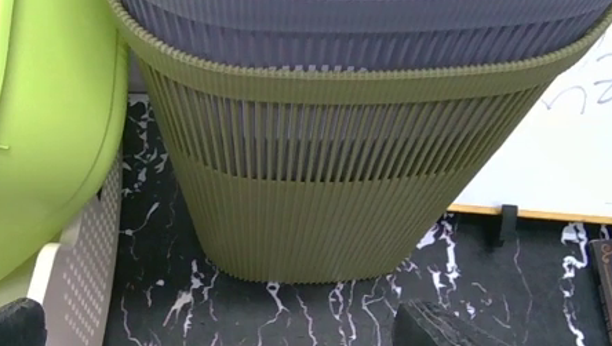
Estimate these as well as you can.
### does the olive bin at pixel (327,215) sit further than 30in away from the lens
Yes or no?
No.

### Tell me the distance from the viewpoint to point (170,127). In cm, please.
32.1cm.

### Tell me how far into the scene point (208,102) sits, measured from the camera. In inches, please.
11.0in.

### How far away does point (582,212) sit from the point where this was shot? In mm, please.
547mm.

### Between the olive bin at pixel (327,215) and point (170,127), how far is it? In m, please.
0.118m.

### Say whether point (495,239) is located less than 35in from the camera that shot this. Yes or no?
Yes.

